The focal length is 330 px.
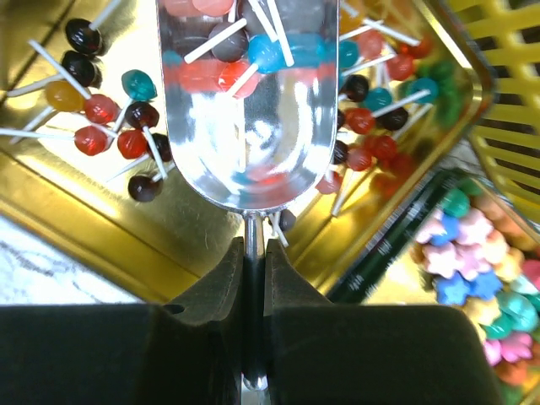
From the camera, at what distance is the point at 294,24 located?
109 millimetres

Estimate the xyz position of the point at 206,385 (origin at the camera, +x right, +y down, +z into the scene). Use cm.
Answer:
(-1.1, 3.0, 5.5)

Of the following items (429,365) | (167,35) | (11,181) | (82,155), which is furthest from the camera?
(82,155)

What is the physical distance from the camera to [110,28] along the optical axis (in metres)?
0.150

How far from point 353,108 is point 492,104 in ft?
0.206

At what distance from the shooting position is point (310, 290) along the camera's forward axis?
87 millimetres

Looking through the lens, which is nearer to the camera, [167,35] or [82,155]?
[167,35]

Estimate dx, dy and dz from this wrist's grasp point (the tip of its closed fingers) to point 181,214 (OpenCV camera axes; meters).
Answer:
(-0.044, -0.014, 0.033)

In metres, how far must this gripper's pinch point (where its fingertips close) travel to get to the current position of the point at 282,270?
0.048

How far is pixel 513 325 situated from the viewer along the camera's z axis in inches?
9.24

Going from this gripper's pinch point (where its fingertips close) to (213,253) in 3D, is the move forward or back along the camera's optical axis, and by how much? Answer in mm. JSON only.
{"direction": "forward", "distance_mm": 42}

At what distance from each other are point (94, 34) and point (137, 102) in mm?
33

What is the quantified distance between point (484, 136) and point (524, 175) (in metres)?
0.028

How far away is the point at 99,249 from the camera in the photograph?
0.146 metres

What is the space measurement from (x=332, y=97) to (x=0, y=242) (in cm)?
18.3

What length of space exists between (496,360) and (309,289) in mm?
233

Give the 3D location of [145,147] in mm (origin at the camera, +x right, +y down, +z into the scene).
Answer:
(-62, -28, 161)

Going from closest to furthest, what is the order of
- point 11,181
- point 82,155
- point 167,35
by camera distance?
point 167,35, point 11,181, point 82,155

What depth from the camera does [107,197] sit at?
0.563 feet

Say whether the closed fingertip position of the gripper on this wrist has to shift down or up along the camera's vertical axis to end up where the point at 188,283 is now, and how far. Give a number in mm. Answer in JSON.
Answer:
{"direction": "down", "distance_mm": 23}

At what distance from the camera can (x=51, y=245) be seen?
12.7 centimetres

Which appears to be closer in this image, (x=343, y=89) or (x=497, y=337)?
(x=343, y=89)

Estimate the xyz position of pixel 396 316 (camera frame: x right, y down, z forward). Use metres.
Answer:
(0.012, 0.011, 0.033)

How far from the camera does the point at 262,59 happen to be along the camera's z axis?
0.112m

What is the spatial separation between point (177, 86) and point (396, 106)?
118mm

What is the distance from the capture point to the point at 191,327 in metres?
0.041

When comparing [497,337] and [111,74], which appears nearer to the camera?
[111,74]
